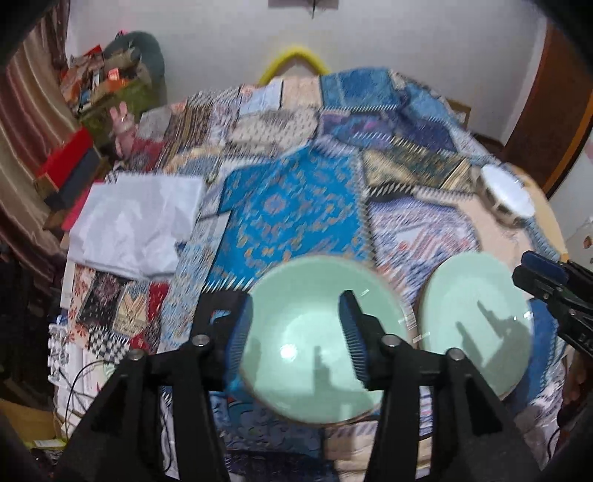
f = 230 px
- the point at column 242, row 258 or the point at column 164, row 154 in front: the point at column 242, row 258
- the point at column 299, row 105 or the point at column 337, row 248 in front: the point at column 337, row 248
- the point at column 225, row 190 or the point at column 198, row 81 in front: the point at column 225, row 190
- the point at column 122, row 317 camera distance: 14.2 inches
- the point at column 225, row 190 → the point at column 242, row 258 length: 7.0 inches
